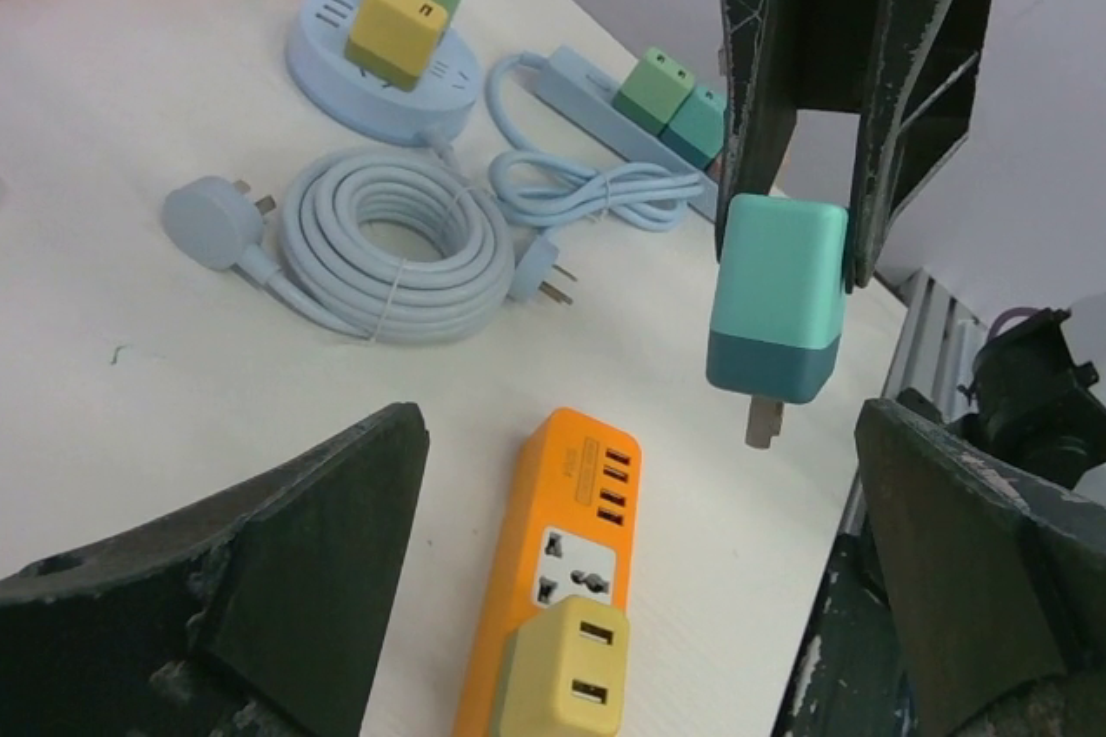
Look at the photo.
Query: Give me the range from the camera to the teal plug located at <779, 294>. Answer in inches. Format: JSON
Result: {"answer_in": 6.6}
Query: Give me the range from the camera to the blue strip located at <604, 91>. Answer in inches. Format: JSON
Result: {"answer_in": 21.2}
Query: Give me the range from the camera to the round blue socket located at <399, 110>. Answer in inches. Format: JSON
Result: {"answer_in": 16.2}
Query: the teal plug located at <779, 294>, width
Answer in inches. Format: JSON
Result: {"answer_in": 1.1}
